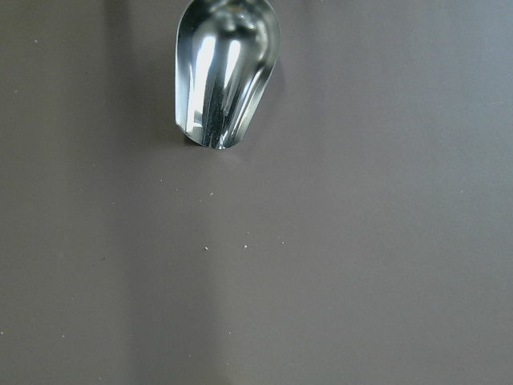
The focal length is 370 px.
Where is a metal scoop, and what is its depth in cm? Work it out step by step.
Pixel: (228, 38)
Opposite edges: (175, 74), (270, 74)
Span in the image = 270 - 175 = 95 px
Physical span ≈ 9.1 cm
Distance from the camera = focal length × physical span / span in the image = 370 × 9.1 / 95 = 35.4 cm
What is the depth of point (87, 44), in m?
0.390
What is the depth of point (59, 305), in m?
0.381
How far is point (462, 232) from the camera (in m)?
0.368
